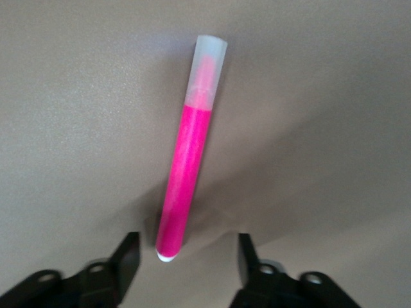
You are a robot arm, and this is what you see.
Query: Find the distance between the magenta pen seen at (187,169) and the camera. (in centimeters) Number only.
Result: 14.0
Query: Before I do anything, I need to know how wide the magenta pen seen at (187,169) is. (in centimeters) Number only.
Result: 1.6
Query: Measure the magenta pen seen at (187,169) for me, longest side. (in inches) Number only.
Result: 5.3
